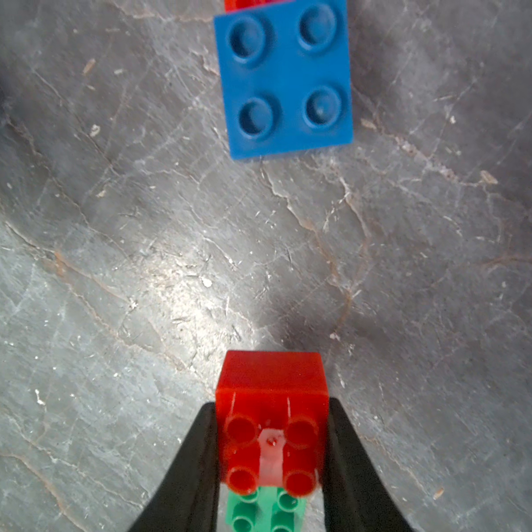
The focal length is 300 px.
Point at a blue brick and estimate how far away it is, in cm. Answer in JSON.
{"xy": [281, 43], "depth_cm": 7.2}
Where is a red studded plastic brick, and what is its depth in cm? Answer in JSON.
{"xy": [272, 386], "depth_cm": 8.5}
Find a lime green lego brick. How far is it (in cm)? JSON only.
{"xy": [267, 510], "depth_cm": 12.1}
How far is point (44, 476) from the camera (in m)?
0.15
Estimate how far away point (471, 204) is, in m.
0.11
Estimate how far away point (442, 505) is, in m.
0.14
